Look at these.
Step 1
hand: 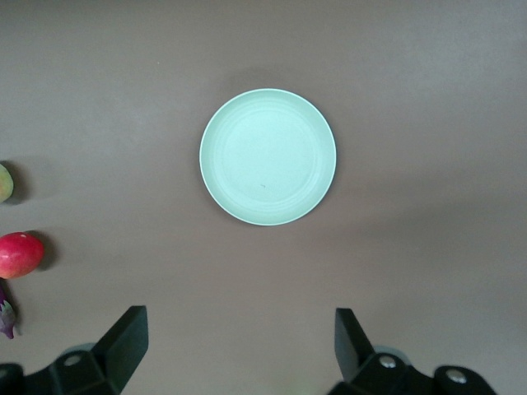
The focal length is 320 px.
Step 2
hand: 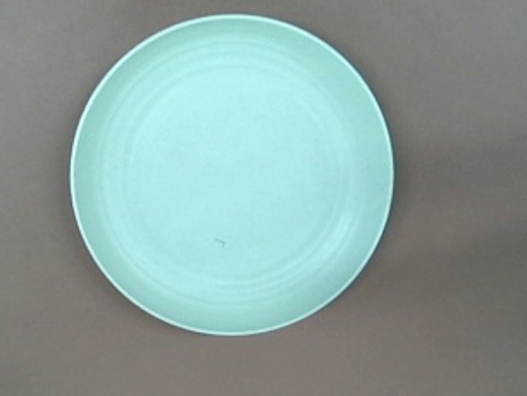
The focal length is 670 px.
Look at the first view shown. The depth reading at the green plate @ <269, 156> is 0.546 m.
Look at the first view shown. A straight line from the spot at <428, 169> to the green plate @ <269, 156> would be 0.278 m long.
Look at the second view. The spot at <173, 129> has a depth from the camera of 0.477 m.
